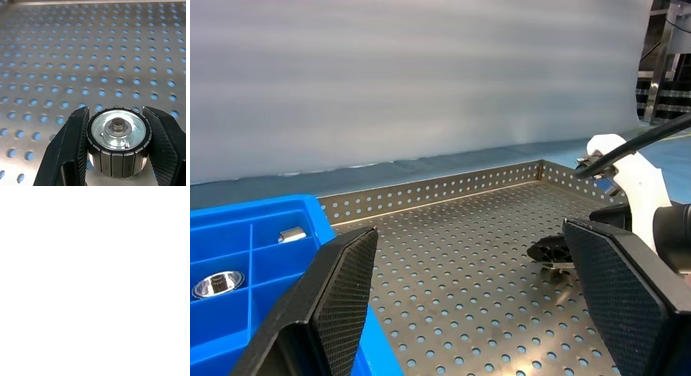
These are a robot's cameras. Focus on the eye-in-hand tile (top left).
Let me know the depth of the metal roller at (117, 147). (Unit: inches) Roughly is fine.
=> 3 inches
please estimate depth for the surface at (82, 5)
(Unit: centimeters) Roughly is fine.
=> 26 centimeters
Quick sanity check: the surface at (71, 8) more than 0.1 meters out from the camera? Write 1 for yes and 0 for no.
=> 1
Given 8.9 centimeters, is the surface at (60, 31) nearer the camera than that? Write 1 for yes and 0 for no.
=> 0
